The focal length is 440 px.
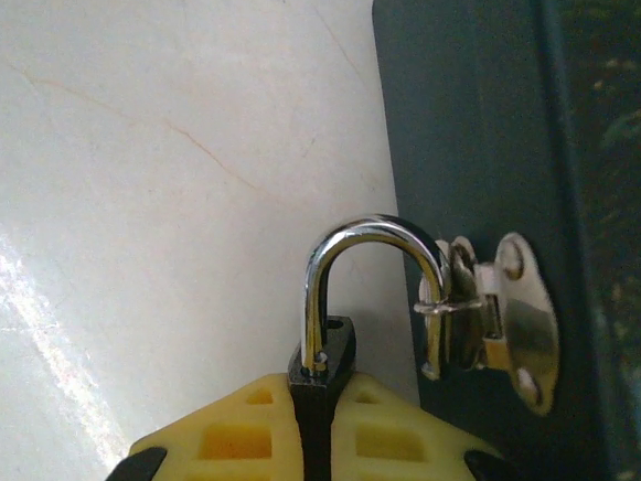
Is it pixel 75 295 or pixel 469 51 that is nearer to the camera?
pixel 469 51

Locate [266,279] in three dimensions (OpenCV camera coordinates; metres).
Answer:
(-0.015, 0.011, 0.116)

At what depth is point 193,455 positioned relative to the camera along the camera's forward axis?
0.06 metres

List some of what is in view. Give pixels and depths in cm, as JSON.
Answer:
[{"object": "hasp", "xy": [506, 332], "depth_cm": 6.3}]

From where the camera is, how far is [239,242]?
116 mm

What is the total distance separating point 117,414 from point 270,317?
0.156 feet

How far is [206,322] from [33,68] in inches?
3.18

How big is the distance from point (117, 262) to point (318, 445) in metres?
0.07

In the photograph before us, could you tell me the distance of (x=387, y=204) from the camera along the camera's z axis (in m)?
0.12

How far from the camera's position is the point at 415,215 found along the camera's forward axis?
10.0 cm

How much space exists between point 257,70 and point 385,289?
6.9 centimetres

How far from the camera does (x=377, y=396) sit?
8.1cm

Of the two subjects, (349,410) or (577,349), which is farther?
(349,410)

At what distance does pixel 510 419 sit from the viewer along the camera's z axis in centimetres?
6.6

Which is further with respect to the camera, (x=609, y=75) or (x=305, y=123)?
(x=305, y=123)

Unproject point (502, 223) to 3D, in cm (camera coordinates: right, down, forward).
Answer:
(2.6, -0.2, 6.2)

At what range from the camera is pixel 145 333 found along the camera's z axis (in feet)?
0.37

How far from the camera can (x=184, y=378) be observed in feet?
0.37
